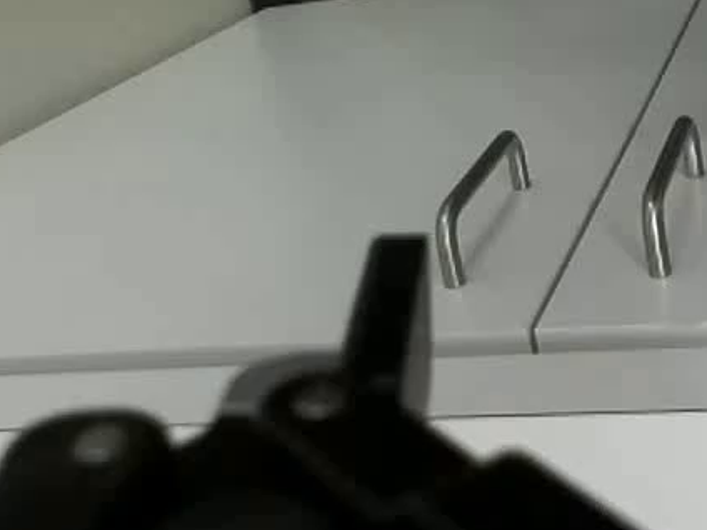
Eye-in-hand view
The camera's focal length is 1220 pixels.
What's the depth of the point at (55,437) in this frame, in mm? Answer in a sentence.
The depth is 113 mm.
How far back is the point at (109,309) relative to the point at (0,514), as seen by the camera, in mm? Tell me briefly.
391 mm behind.
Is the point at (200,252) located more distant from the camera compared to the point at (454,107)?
No.
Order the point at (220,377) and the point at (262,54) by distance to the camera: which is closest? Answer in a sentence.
The point at (220,377) is closest.
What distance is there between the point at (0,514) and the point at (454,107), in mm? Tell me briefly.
Roughly 587 mm in a straight line.
